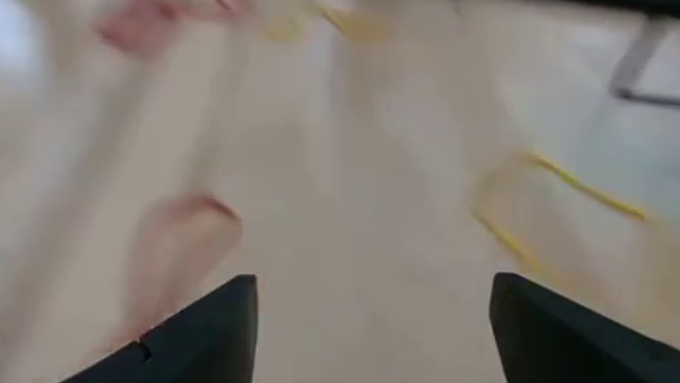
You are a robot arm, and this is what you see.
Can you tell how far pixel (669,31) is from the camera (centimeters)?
57.3 centimeters.
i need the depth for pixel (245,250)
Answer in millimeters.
228 millimeters.
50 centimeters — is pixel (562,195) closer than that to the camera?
Yes.
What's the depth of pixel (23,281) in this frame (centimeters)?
19.7 centimeters.
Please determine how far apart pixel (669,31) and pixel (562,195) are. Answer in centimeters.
39.2 centimeters.
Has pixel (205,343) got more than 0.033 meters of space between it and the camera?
Yes.
